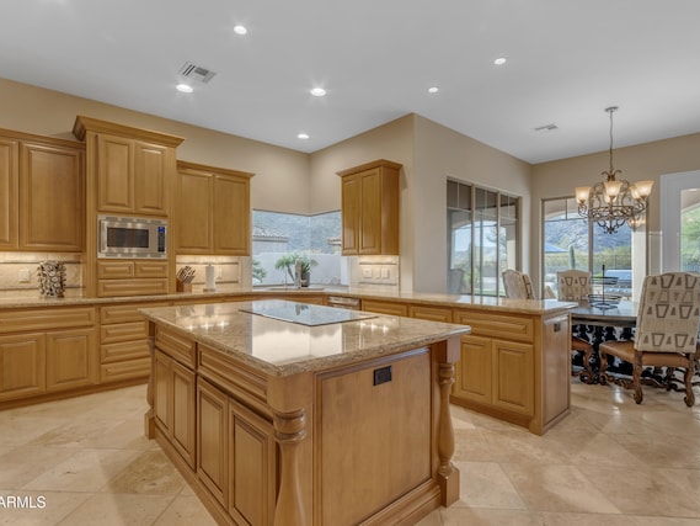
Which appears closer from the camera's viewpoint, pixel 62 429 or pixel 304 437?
pixel 304 437

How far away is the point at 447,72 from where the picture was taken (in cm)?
361

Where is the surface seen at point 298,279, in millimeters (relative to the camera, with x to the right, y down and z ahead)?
(-724, 223, 5285)

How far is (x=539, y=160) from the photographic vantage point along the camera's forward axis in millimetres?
6714

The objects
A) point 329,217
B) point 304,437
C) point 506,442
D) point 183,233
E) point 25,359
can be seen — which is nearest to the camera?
point 304,437

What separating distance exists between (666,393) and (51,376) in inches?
225

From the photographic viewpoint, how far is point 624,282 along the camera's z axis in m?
5.95

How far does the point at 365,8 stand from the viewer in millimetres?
2712

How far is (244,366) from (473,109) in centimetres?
414

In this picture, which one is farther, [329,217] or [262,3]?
[329,217]

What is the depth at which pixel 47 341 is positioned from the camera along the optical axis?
11.0 feet

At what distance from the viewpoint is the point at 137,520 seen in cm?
186

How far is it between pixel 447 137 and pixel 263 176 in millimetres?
2645

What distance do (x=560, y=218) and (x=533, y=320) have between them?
190 inches

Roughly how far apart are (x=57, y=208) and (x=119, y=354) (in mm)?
1571

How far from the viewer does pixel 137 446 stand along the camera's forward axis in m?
2.58

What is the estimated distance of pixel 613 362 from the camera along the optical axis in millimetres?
4228

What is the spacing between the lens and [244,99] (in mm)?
4158

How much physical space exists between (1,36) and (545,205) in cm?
748

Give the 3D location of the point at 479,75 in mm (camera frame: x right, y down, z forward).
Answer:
(1262, -1828, 3681)

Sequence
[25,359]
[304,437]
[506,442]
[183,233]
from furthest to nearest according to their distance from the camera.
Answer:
[183,233] > [25,359] > [506,442] > [304,437]

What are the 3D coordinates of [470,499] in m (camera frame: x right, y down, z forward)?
(0.64, 1.26, 2.01)

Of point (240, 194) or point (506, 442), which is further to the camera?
point (240, 194)
